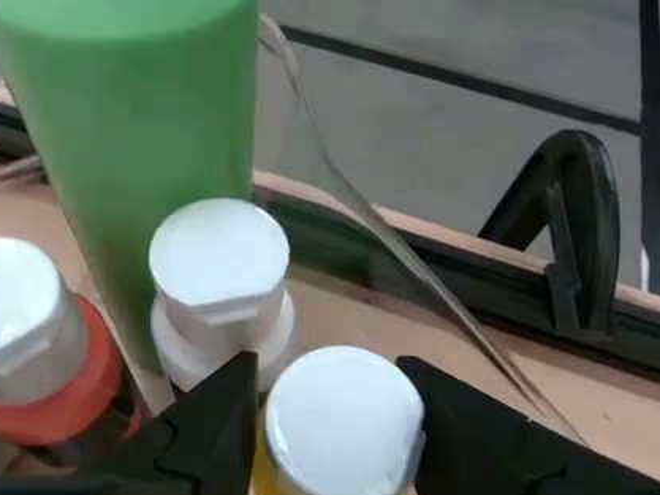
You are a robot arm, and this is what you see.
Suppose someone mistakenly exchanged the positions of the tall green bottle located at [130, 70] and the small yellow bottle located at [341, 437]. Would the small yellow bottle located at [341, 437] end up on the left or right of the tall green bottle located at [130, 70] from this camera's view?
Left
Would a gripper starting at the left edge of the image have more or less risk of hitting the tall green bottle located at [130, 70] than one at the right edge?
More
